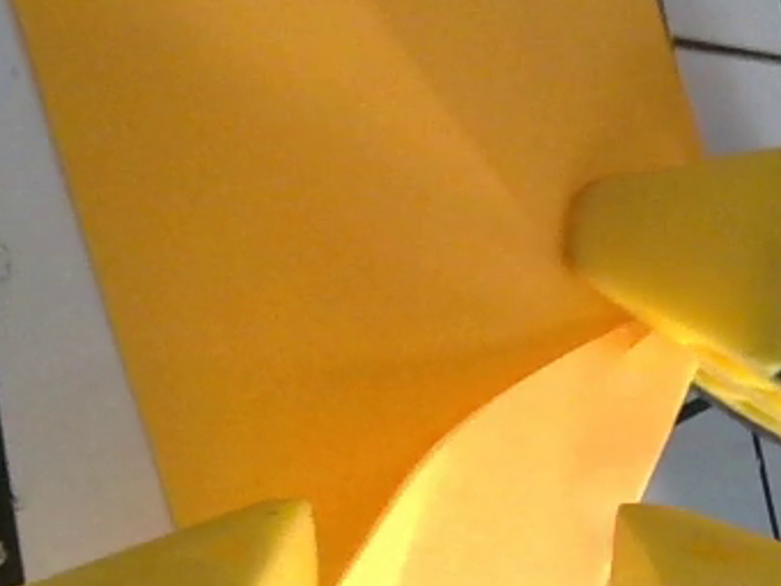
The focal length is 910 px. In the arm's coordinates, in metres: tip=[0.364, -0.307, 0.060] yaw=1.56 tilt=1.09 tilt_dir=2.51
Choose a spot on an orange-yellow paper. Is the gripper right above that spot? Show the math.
Orange-yellow paper: pixel (311, 281)
Spot straight below the gripper: (190, 543)
Offset right in the image ≈ 0.016 m
Offset up in the image ≈ 0.040 m
Image right, in the arm's axes = (cos(yaw), sin(yaw)) = (cos(1.56), sin(1.56)) = (0.011, 1.000)
Image up, in the arm's axes = (-sin(yaw), cos(yaw)) = (-1.000, 0.011)
Move = offset right × image right + offset up × image up = 0.016 × (0.011, 1.000) + 0.040 × (-1.000, 0.011) = (-0.040, 0.016) m
Goal = tip + move = (0.364, -0.307) + (-0.040, 0.016) = (0.324, -0.291) m
Length of the move = √((-0.040)² + 0.016²) = 0.043 m
Lined up (within 0.02 m)? 0.043 ≥ 0.02, so no
